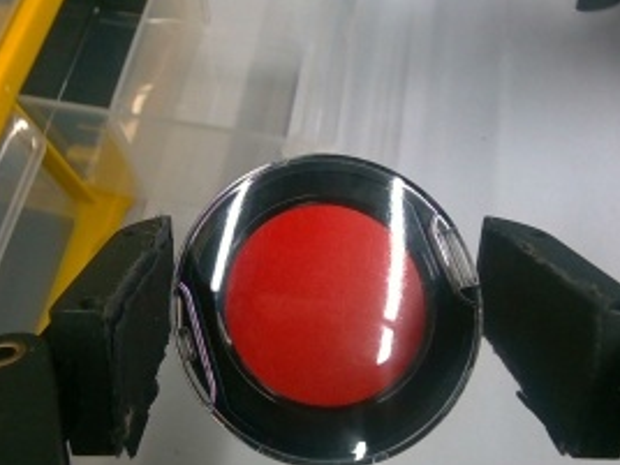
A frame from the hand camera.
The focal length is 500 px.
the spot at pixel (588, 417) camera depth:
73 millimeters
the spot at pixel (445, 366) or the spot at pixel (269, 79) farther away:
the spot at pixel (269, 79)
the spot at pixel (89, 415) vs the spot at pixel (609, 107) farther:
the spot at pixel (609, 107)
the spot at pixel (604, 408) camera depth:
72 millimeters
